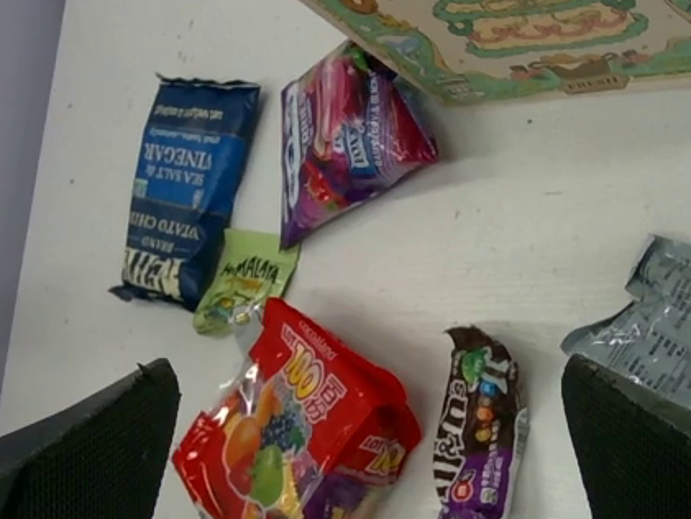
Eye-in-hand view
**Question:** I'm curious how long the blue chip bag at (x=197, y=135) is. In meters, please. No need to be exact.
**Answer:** Roughly 0.19m.

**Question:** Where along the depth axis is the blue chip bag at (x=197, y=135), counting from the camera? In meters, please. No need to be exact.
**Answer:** 0.55m, roughly.

